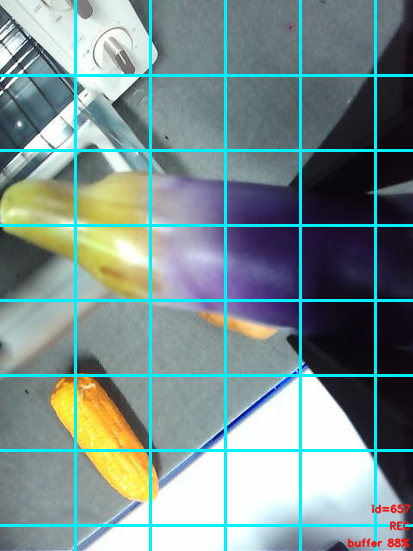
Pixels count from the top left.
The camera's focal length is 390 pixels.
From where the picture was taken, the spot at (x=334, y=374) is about 3.5 in away.
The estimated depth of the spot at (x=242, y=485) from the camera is 13.9 in.
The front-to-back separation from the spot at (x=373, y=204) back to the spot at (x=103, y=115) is 11.4 in.
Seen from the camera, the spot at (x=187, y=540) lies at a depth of 14.1 in.
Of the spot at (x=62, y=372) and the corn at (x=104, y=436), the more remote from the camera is the spot at (x=62, y=372).
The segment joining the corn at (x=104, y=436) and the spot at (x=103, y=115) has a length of 11.9 in.
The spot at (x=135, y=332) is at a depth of 15.4 in.
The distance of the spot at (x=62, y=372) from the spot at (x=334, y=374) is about 14.6 in.
